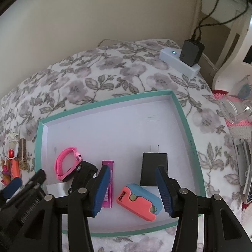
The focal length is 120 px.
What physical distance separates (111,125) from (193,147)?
0.152 meters

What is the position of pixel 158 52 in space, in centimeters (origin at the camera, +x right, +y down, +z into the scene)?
(9.8, -23.6, 31.8)

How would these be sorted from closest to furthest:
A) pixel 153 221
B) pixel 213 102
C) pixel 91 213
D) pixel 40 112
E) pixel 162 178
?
1. pixel 91 213
2. pixel 162 178
3. pixel 153 221
4. pixel 213 102
5. pixel 40 112

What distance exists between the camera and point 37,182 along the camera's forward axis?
116 mm

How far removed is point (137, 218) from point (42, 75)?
52.9 centimetres

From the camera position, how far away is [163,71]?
0.278 meters

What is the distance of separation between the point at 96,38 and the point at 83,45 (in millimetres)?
55

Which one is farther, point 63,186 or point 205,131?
point 205,131

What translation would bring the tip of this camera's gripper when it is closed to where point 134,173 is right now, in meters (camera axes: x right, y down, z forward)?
(0.007, 0.031, 0.061)

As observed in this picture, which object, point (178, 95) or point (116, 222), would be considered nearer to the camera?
point (116, 222)

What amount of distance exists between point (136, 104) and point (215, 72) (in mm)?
302

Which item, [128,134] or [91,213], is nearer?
[91,213]

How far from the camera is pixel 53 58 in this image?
0.368m

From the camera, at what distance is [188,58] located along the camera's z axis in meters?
0.228

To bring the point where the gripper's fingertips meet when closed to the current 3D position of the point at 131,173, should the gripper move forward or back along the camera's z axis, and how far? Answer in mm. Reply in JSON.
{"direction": "forward", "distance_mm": 61}

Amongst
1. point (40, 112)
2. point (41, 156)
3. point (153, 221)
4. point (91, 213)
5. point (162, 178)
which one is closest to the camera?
point (91, 213)

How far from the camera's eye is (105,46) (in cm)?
35.7

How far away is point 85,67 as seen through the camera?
31.4cm

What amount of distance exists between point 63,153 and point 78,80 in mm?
196

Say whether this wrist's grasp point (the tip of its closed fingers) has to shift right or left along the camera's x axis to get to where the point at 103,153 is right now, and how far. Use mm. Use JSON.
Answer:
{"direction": "left", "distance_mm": 47}

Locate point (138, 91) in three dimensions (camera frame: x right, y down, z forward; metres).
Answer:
(0.027, -0.077, 0.256)

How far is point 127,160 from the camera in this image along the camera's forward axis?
0.196 metres

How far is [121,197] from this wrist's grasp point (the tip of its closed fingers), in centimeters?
6.4

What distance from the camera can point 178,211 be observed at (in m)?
0.054

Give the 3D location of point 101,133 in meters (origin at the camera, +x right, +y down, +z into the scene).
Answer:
(-0.047, 0.014, 0.221)

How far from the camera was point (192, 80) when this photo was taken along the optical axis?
26.2cm

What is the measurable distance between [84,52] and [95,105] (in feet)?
0.940
